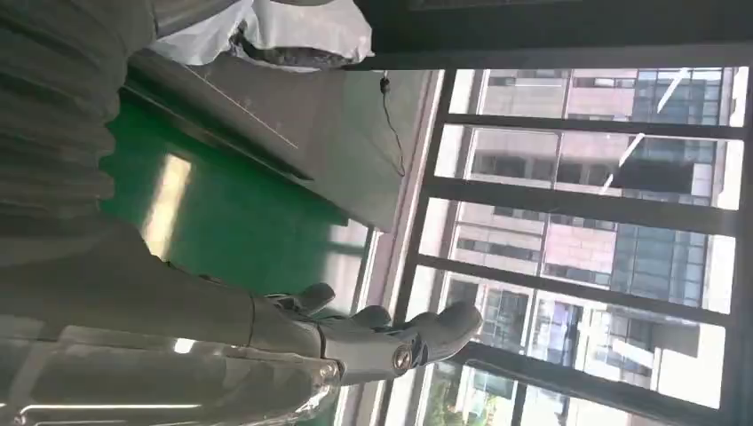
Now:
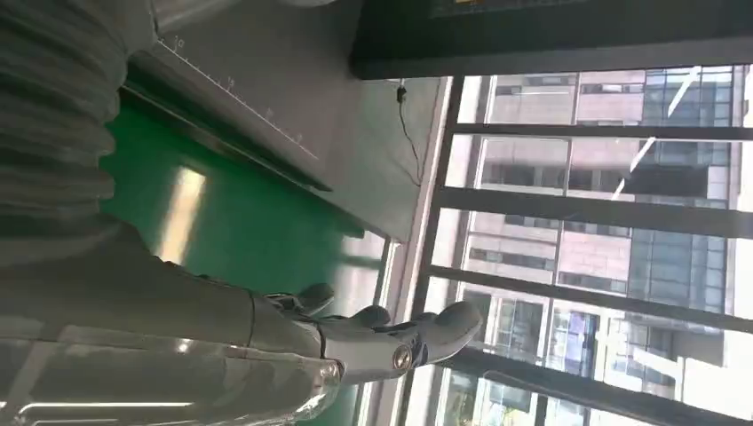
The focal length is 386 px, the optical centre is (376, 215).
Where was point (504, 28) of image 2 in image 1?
[483, 26]
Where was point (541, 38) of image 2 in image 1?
[517, 37]
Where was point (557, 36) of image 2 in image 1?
[532, 35]
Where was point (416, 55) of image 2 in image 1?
[398, 49]
